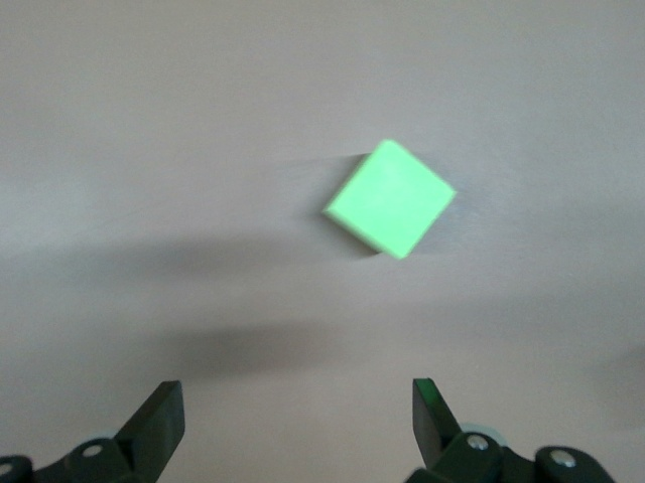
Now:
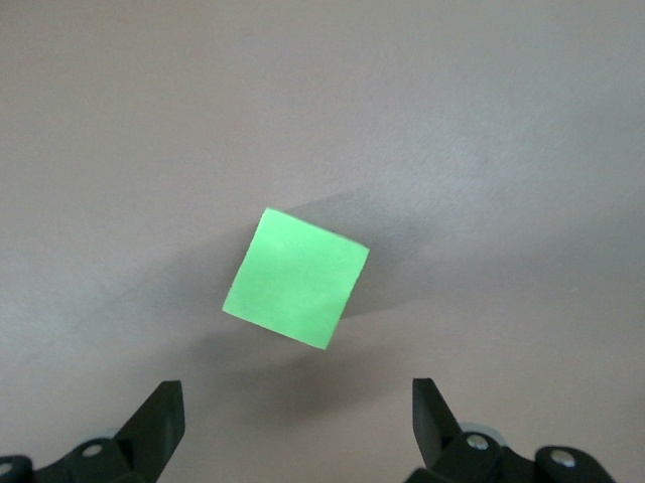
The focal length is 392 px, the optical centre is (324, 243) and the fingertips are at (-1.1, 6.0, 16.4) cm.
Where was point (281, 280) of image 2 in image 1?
[385, 196]
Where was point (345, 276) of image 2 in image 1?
[433, 206]
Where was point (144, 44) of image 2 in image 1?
out of view
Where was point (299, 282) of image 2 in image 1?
[399, 201]
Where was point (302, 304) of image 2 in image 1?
[397, 219]
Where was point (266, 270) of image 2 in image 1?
[376, 185]
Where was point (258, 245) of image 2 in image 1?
[373, 164]
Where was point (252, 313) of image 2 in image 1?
[357, 216]
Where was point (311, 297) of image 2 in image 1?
[405, 215]
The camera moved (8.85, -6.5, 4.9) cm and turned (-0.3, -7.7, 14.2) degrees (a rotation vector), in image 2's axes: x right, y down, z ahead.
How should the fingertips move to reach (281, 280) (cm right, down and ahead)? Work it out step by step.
In image 1: (385, 196)
Lens distortion: small
Without the rotation = (385, 196) rotated by (0.3, 7.7, -14.2) degrees = (426, 172)
Disparity in x = 426 - 281 = 145 px
Pixels from centre = 426 - 324 = 102 px
Depth = (focal length * move right - pixels from centre * move ahead) / disparity = (392 * 8.85 - 102 * 4.9) / 145 = (3469.2 - 499.8) / 145 = 2969.4 / 145 = 20.5 cm
Right of the camera = (x - centre x) * depth / focal length = (281 - 324) * 20.5 / 392 = -2.2 cm
Down from the camera = (y - centre y) * depth / focal length = (280 - 243) * 20.5 / 392 = 1.9 cm
Offset = (right, down, depth) - fingertips = (-2.2, 1.9, 20.5) - (-1.1, 6.0, 16.4) = (-1.1, -4.1, 4.1) cm
If I closed now, would that point be between the fingertips? no
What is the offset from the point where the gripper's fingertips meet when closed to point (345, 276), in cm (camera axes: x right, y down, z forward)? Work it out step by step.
In image 1: (433, 206)
Lens distortion: small
Without the rotation = (433, 206) rotated by (0.3, 7.7, -14.2) degrees = (478, 169)
Disparity in x = 478 - 345 = 133 px
Pixels from centre = 478 - 324 = 154 px
Depth = (focal length * move right - pixels from centre * move ahead) / disparity = (392 * 8.85 - 154 * 4.9) / 133 = (3469.2 - 754.6) / 133 = 2714.6 / 133 = 20.4 cm
Right of the camera = (x - centre x) * depth / focal length = (345 - 324) * 20.4 / 392 = 1.1 cm
Down from the camera = (y - centre y) * depth / focal length = (276 - 243) * 20.4 / 392 = 1.7 cm
Offset = (right, down, depth) - fingertips = (1.1, 1.7, 20.4) - (-1.1, 6.0, 16.4) = (2.2, -4.3, 4.0) cm
If I closed now, would that point be between the fingertips? no
